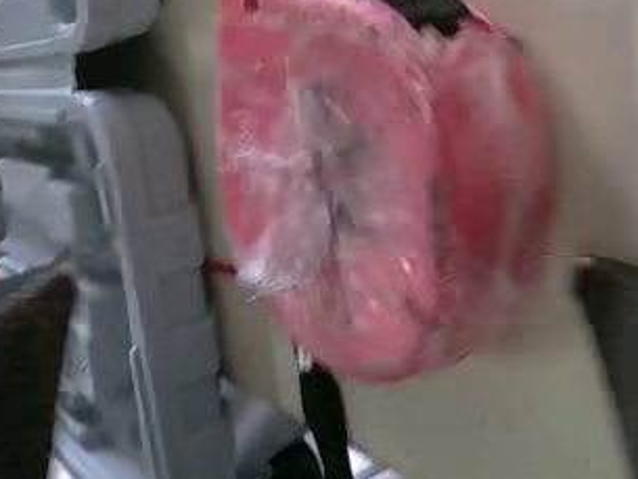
Find the real distance, not the image one, between point (473, 201) and point (609, 199). Give it in centimetres. Answer in JSON. Answer: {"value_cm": 1.6}
Do you think point (314, 404) or point (40, 279) is closer to the camera? Answer in JSON. Answer: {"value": "point (40, 279)"}
Quick one: depth of point (139, 185)? Give it in centimetres. Answer in JSON. Answer: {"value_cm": 17.0}
What's the distance from my viewpoint to point (281, 153)? Give it in centimetres. Answer in JSON. Answer: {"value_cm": 13.2}
Checking: how far is point (473, 201) from my camera right now? Give it in centimetres. Answer in JSON. Answer: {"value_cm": 10.1}
